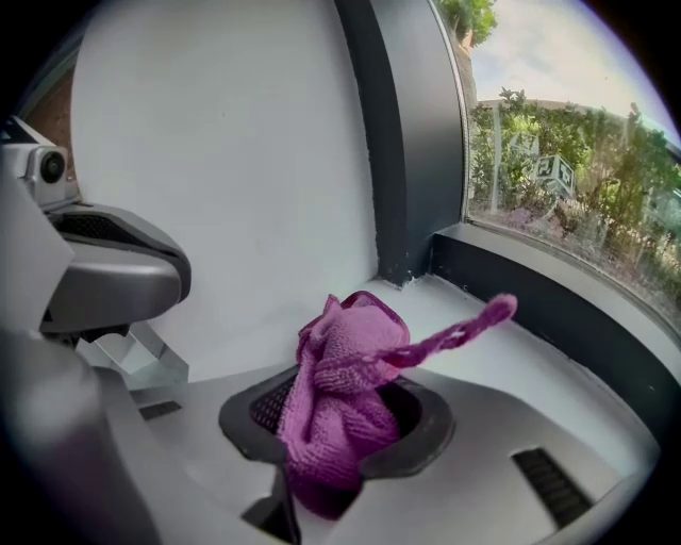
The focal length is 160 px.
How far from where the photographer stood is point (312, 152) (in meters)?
0.113

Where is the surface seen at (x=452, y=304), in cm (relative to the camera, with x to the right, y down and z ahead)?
(11.2, 2.8, 14.2)

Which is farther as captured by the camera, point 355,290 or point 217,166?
point 355,290

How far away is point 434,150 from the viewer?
11.6 cm

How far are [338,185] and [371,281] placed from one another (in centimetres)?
11.6

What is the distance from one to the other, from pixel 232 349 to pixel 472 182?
0.351m

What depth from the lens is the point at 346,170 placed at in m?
0.133

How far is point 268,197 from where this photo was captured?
0.372 ft

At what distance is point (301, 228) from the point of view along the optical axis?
5.43 inches

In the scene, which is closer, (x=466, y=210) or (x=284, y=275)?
(x=284, y=275)

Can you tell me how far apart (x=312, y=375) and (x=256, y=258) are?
4.09 inches

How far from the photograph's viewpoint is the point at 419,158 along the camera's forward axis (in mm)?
112

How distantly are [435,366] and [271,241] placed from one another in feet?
0.543

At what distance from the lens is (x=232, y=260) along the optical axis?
0.119 meters

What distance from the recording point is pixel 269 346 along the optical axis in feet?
0.468

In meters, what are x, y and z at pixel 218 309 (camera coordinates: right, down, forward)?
(-0.114, 0.030, 0.127)

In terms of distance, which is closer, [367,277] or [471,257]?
[471,257]

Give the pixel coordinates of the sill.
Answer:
(510, 351)

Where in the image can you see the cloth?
[347, 405]
